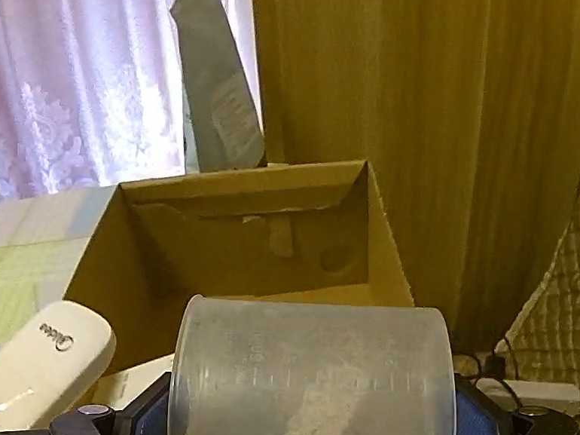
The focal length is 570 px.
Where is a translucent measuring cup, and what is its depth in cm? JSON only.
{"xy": [279, 388], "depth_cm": 11.9}
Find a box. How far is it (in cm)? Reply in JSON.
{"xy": [279, 232], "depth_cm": 47.6}
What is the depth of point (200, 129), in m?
0.486
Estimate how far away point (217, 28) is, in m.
0.495
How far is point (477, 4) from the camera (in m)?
0.650
